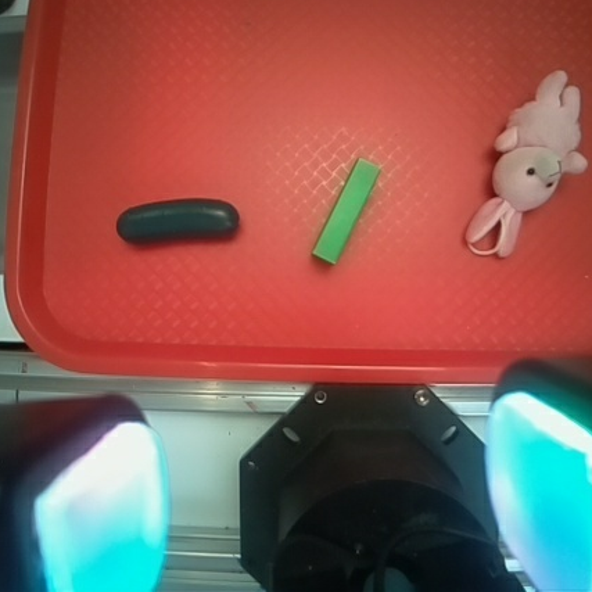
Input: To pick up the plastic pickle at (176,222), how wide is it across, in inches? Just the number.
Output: 0.9
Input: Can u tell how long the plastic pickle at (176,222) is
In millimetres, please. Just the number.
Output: 69
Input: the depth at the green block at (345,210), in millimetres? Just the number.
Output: 255
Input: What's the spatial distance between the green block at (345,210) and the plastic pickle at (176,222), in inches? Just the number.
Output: 3.8
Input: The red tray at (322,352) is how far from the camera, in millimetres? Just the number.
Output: 273
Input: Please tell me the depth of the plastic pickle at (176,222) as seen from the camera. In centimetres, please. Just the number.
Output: 25.8
